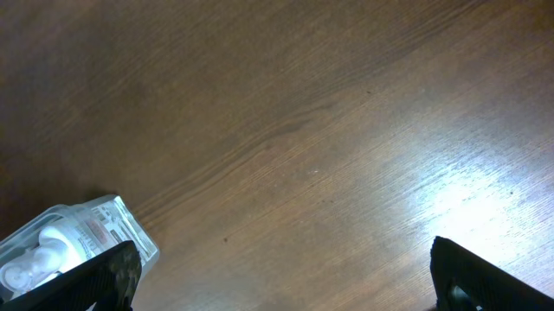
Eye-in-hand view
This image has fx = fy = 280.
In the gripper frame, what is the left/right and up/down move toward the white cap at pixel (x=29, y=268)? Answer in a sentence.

That's 242 millimetres to the left and 145 millimetres down.

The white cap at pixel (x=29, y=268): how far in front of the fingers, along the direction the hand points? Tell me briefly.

Close to 129 millimetres.

